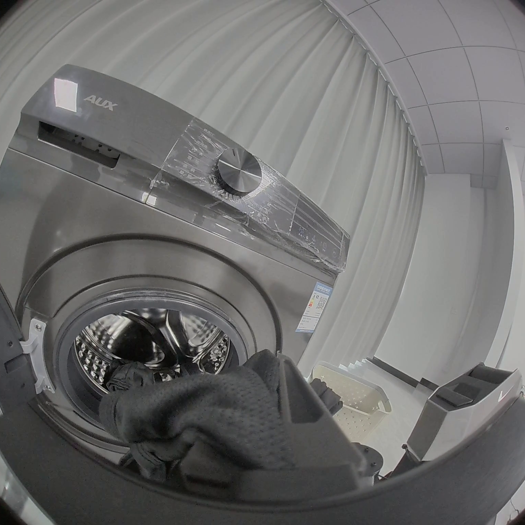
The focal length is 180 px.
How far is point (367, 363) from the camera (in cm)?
185.9
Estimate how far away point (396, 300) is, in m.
1.922
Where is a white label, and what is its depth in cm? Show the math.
Pixel: (320, 296)
Edges: (304, 332), (325, 284)
Size in the image = sqrt((325 - 304)^2 + (332 - 284)^2) = 52 px
True size ≈ 11.1 cm
Distance from the camera = focal length * true size / size in the image = 180 * 11.1 / 52 = 38.4 cm
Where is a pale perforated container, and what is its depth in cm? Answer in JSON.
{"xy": [365, 402], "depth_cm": 68.4}
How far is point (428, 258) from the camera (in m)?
1.819
